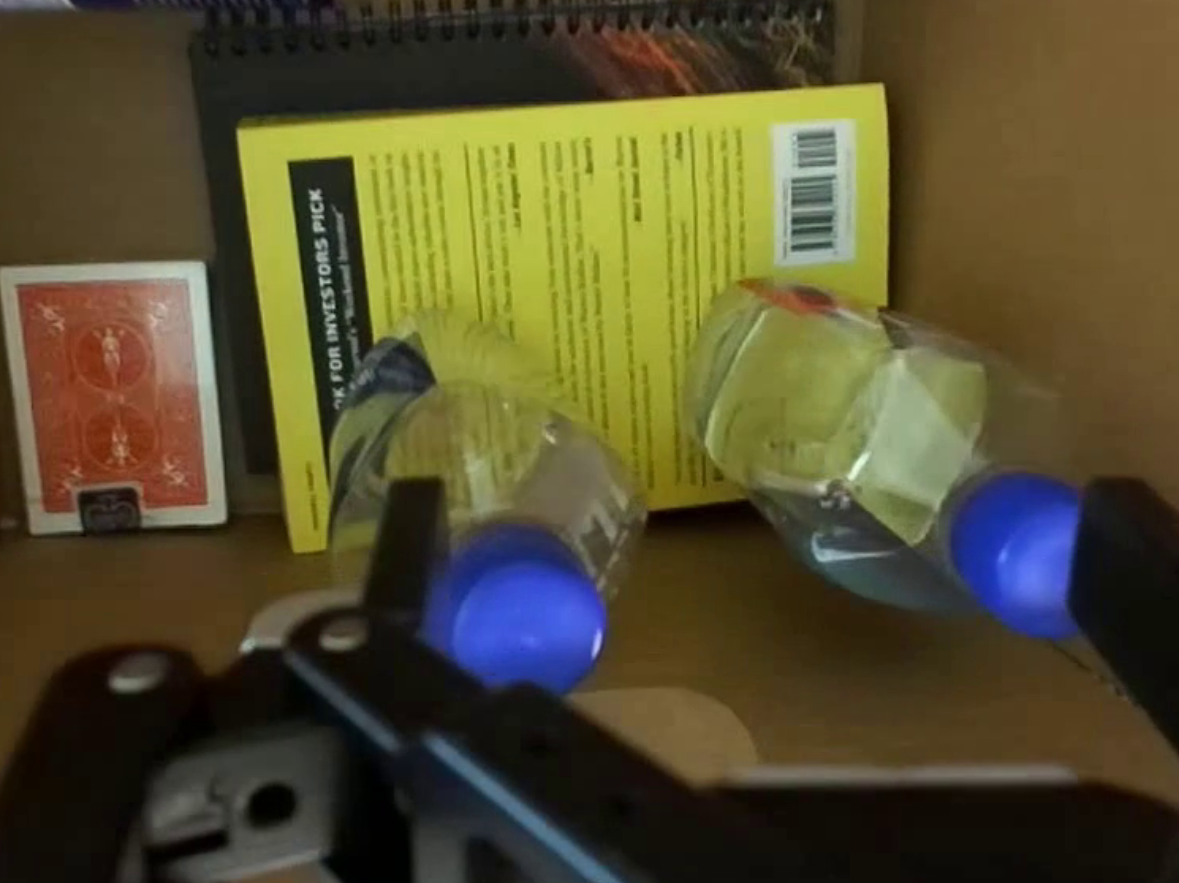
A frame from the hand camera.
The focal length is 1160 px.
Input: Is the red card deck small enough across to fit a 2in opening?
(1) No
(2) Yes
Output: 1
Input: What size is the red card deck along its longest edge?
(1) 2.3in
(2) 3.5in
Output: 2
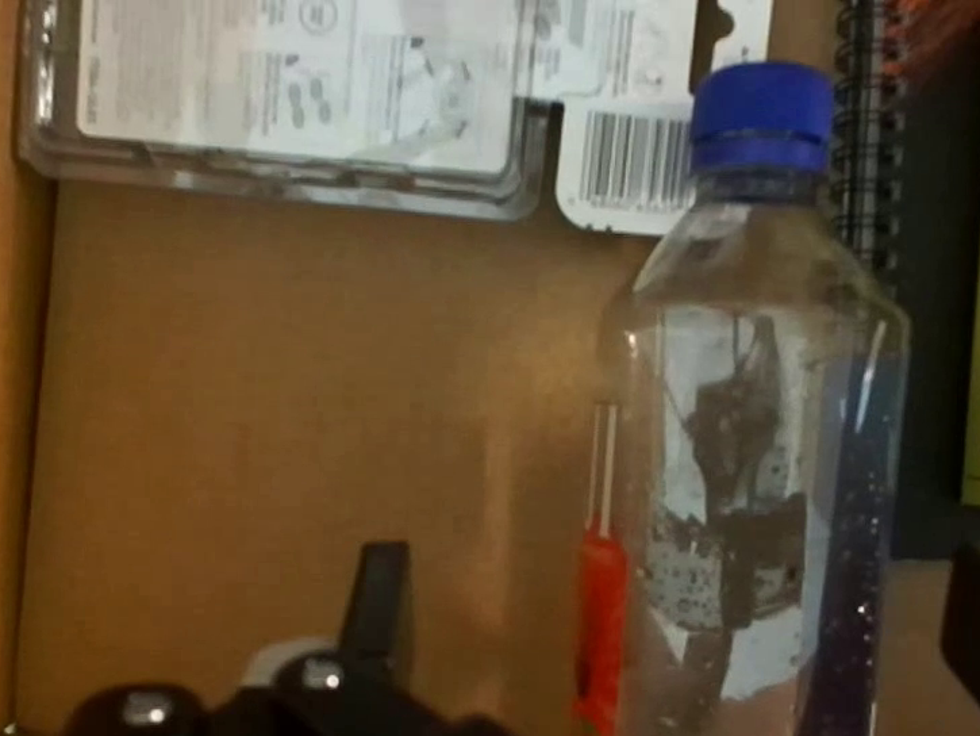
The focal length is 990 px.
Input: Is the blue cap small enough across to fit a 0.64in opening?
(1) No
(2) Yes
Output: 1
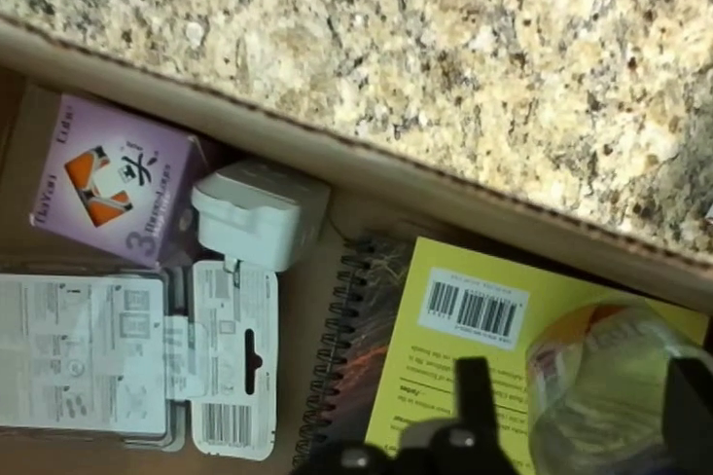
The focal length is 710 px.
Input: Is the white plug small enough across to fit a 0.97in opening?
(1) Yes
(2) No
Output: 2
